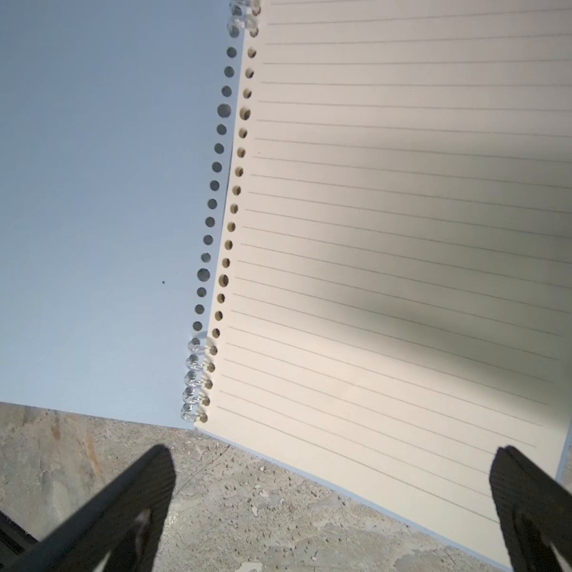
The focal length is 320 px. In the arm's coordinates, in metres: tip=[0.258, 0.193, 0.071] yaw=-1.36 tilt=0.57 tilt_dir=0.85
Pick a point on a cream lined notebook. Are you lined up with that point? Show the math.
Cream lined notebook: at (442, 126)
Going straight down, the gripper lands at: (376, 391)
Offset right in the picture: about 0.029 m
Offset up in the picture: about 0.117 m
Picture right, in the arm's axes = (cos(yaw), sin(yaw)) = (cos(-1.36), sin(-1.36)) = (0.209, -0.978)
Picture up, in the arm's axes = (-sin(yaw), cos(yaw)) = (0.978, 0.209)
Move = offset right * picture right + offset up * picture up = 0.029 * (0.209, -0.978) + 0.117 * (0.978, 0.209) = (0.120, -0.004) m
New position = tip + move = (0.258, 0.193) + (0.120, -0.004) = (0.378, 0.189) m
Length of the move = sqrt(0.120^2 + (-0.004)^2) = 0.120 m
Lined up (within 0.02 m)? 0.120 >= 0.02, so no
